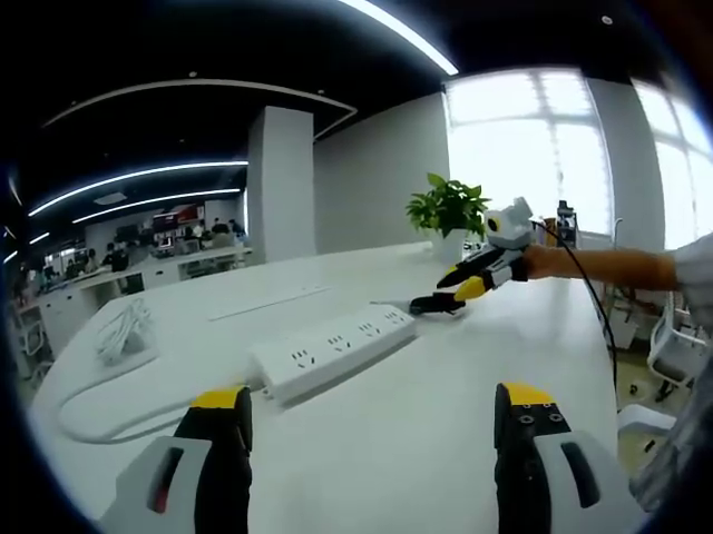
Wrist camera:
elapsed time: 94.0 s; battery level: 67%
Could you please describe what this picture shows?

A wide-angle view of a bright office shows a white table with a power strip, a bundled cable and a potted plant, while a person's arm reaches in from the right with a handheld gripper device.

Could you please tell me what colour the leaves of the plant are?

The leaves of the plant are green.

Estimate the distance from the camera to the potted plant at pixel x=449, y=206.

From the viewpoint of this photo, the potted plant at pixel x=449, y=206 is 2.8 feet away.

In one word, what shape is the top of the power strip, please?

Rectangular

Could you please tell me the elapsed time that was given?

The elapsed time given is 94.0 s.

